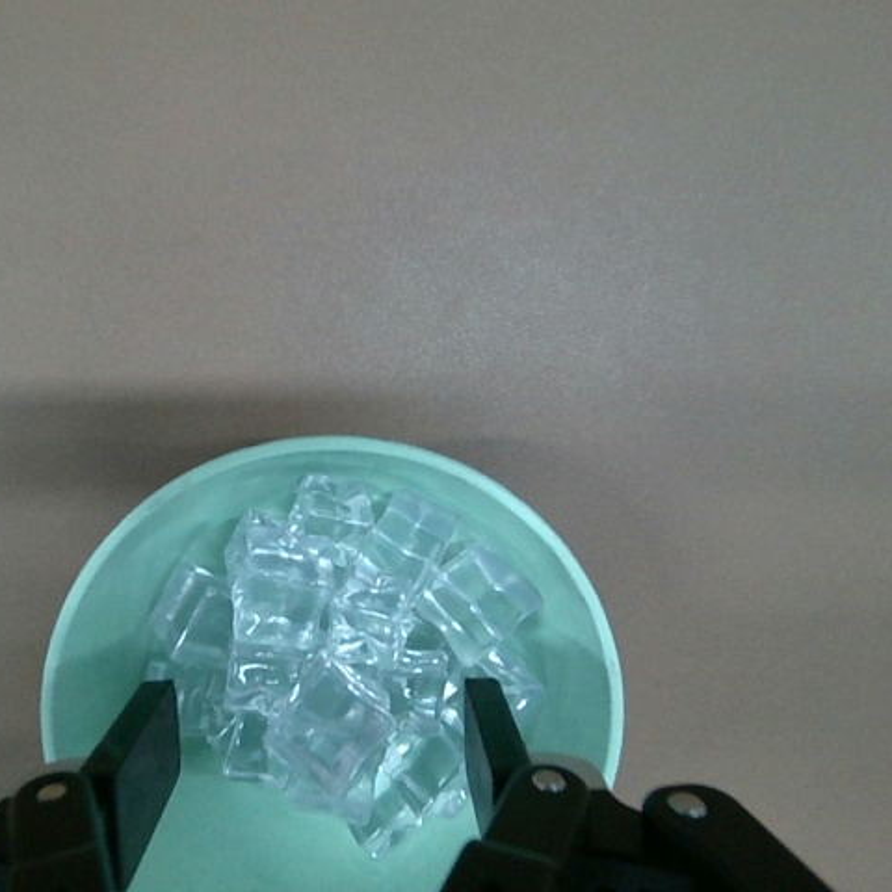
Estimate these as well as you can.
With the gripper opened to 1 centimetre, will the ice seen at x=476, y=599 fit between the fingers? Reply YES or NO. NO
